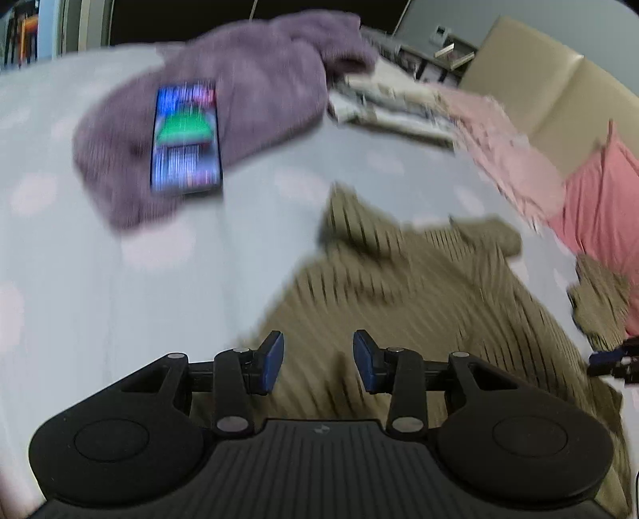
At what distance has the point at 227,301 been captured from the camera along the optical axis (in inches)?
8.41

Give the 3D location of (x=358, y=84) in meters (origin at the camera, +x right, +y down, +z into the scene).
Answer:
(0.060, -0.312, 0.440)

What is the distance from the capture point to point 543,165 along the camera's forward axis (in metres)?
0.586

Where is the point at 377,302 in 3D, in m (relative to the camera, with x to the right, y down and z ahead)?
(0.045, 0.031, 0.241)

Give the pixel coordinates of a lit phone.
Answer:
[185, 137]

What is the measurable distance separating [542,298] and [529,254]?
107 millimetres

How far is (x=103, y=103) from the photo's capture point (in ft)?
0.787

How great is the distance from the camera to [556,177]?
583 millimetres

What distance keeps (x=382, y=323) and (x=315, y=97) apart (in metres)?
0.319

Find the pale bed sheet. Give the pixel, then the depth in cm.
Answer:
[120, 299], 18.0 cm

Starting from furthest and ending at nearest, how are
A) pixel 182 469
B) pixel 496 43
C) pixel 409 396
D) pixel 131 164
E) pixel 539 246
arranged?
pixel 496 43, pixel 539 246, pixel 131 164, pixel 409 396, pixel 182 469

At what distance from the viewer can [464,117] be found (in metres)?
0.677

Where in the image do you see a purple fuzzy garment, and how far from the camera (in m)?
(239, 100), 0.293 m

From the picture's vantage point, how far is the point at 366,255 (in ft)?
0.853

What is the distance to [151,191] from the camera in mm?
223

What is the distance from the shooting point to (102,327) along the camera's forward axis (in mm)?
163

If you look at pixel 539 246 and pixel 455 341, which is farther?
pixel 539 246

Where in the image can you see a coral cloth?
(603, 199)

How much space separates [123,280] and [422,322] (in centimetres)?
24.7

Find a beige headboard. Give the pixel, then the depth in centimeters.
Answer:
(539, 84), 64.7 centimeters

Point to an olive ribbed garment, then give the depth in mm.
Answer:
[419,287], 266 mm

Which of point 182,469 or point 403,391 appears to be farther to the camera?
point 403,391

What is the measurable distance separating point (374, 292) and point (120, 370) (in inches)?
7.99
